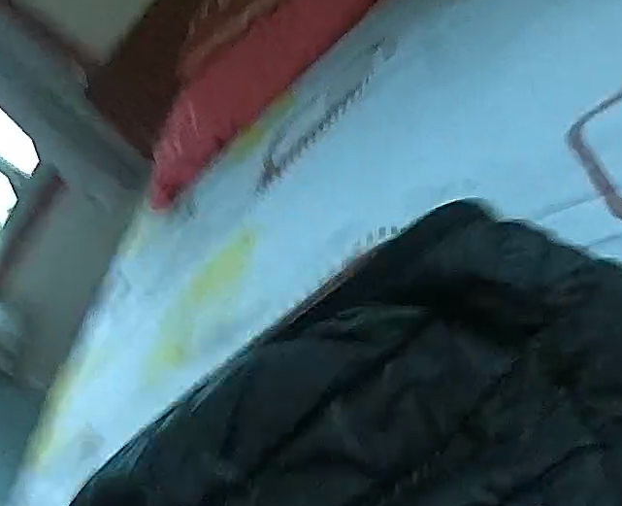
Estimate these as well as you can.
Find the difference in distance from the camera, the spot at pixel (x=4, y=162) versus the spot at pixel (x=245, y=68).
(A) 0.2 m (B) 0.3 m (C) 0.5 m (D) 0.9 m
D
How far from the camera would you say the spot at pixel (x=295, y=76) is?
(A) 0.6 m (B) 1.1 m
B
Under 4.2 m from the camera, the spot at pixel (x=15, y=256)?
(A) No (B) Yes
B
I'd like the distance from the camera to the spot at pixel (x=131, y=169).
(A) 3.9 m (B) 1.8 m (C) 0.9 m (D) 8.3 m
B
